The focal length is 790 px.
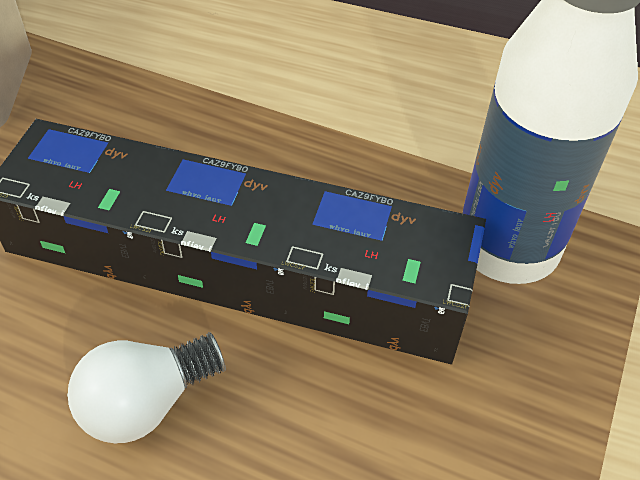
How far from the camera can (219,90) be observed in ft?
1.399

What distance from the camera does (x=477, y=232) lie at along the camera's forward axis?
0.317 m

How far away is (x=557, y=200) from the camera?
30.6cm

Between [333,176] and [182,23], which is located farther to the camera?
[182,23]

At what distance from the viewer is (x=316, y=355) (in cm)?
32.5

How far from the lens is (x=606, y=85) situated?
0.873ft

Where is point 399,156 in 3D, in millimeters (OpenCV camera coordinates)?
(40, -42, 398)

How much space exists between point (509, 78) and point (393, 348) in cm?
11.8

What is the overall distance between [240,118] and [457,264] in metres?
0.160

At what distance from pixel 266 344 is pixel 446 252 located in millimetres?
84

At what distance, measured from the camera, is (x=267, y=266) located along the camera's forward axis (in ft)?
1.002

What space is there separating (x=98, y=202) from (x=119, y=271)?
34mm

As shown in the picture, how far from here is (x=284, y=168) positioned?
0.391 metres

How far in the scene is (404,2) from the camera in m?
0.833

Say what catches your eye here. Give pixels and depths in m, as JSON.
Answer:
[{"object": "bulb", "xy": [136, 385], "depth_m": 0.277}]

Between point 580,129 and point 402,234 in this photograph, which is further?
point 402,234

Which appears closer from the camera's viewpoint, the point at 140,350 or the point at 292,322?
the point at 140,350

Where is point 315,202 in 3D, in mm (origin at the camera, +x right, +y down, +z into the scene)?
(-2, -15, 325)
